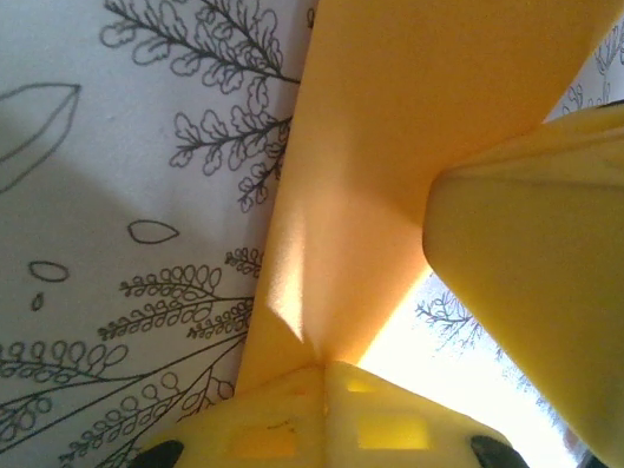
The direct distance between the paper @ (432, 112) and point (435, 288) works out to 50 millimetres.
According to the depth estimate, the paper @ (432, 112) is 83 millimetres from the camera.
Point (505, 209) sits 61 millimetres from the camera.
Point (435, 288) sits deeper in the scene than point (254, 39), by 52 millimetres.
